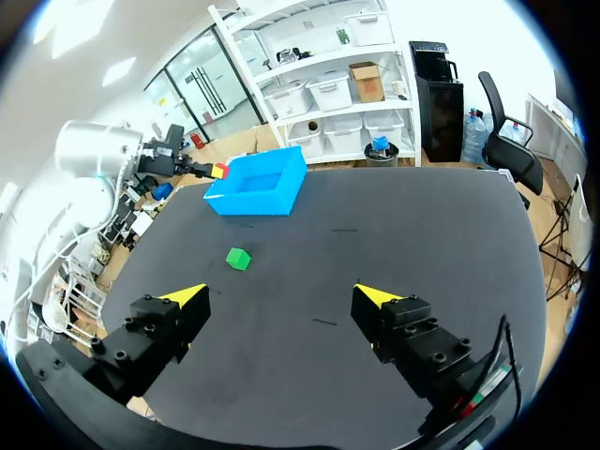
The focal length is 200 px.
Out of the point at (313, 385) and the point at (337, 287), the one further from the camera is the point at (337, 287).
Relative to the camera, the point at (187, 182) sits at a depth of 2839 mm.
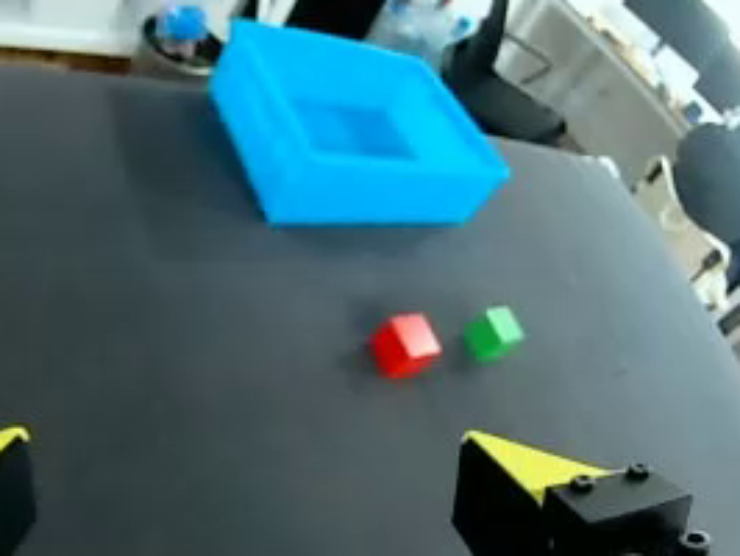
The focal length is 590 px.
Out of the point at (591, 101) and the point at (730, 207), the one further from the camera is the point at (591, 101).
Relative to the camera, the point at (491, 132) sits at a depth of 1656 mm.
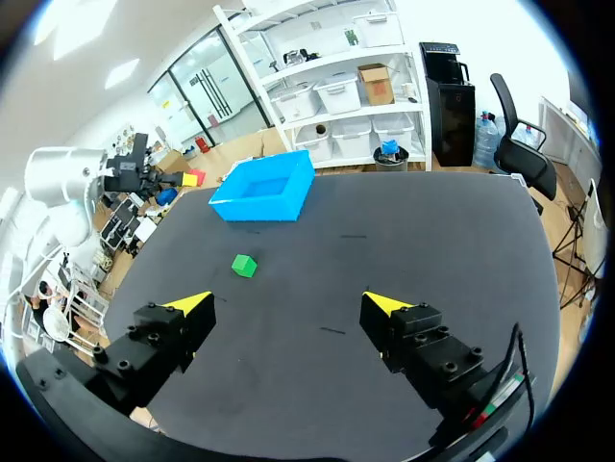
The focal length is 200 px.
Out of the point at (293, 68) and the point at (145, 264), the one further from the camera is the point at (293, 68).
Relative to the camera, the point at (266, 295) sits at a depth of 324 mm.
